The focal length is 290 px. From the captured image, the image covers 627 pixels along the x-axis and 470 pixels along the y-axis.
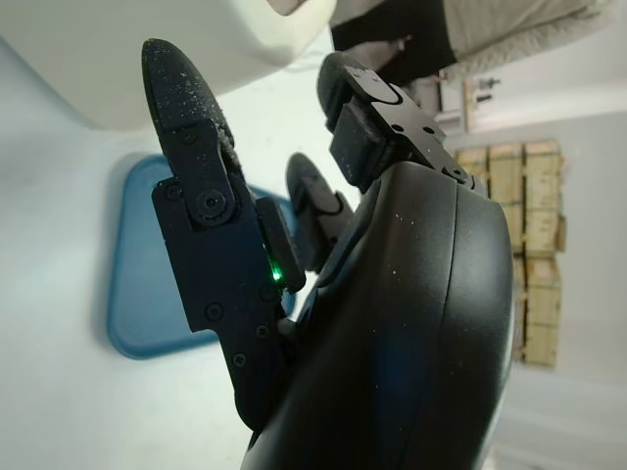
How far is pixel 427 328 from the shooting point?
0.190 feet

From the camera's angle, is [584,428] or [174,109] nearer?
[174,109]

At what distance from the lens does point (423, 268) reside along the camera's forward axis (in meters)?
0.062

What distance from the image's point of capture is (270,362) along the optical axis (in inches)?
2.76

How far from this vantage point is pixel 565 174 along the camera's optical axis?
10.067 ft

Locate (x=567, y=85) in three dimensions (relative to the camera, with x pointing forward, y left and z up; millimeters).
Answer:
(3025, -2791, 1529)

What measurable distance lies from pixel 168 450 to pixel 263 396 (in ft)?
0.855

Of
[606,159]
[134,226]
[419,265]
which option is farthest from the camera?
[606,159]

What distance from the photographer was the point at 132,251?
0.224m

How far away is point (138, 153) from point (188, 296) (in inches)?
8.12

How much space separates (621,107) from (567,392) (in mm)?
3101

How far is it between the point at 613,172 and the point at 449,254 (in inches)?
166.95

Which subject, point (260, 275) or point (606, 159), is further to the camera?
point (606, 159)

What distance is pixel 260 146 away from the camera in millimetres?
360

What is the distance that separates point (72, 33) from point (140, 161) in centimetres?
9.6

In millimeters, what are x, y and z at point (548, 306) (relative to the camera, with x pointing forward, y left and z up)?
(3261, -2747, -857)

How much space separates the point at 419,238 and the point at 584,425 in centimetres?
486.5

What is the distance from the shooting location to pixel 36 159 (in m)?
0.180

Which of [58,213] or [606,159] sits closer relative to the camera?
[58,213]

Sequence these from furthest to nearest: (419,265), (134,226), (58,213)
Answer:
(134,226), (58,213), (419,265)

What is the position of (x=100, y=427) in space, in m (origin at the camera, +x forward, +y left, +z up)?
(0.207, 0.145, -0.141)

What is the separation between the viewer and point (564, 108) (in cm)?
303.6

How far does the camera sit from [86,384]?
0.200 m
